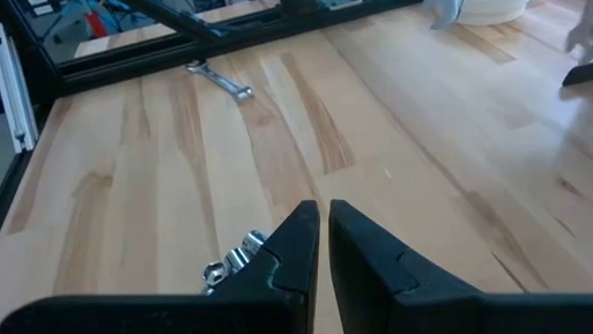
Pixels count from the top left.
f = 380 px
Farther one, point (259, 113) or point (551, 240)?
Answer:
point (259, 113)
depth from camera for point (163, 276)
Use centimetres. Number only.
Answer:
27.2
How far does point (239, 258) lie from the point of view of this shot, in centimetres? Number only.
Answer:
25.8
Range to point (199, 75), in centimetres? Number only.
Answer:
48.4
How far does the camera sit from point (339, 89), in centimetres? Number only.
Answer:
41.4
